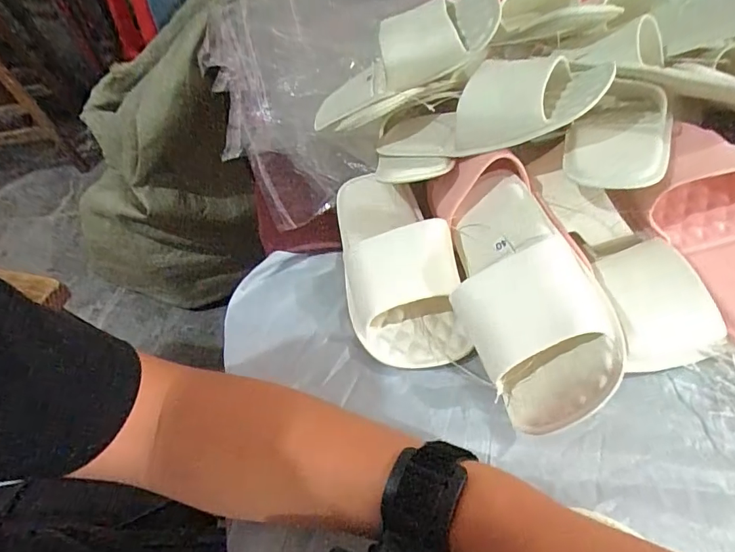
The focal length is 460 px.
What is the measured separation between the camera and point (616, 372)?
0.280 metres

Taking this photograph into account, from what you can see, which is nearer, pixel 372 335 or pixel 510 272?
pixel 510 272

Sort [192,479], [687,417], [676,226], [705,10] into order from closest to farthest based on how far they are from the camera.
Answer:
[192,479]
[687,417]
[676,226]
[705,10]

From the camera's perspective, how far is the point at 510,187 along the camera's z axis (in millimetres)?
388

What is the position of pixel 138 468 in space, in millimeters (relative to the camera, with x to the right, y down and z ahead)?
(-135, 115, 287)

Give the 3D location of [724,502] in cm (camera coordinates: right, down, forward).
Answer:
(22.6, 14.3, 27.6)

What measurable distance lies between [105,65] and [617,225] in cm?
182.8

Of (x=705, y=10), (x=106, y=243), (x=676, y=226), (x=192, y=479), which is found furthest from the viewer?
(x=106, y=243)

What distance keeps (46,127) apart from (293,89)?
1.259 metres

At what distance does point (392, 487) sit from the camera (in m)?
0.225

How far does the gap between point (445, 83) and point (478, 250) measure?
19.2cm

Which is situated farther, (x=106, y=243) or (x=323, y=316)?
(x=106, y=243)

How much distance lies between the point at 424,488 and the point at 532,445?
129 millimetres

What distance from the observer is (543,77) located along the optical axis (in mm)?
370

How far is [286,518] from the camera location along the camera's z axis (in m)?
0.270

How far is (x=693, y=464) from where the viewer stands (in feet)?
0.965

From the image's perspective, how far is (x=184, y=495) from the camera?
29.5cm

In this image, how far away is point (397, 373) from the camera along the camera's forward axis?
0.361m

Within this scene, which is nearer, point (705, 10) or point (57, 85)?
point (705, 10)

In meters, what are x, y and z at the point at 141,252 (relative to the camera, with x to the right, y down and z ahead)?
(-0.498, -0.052, 1.071)

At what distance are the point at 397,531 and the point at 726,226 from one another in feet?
1.163

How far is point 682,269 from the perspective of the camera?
345mm

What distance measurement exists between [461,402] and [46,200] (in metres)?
1.687
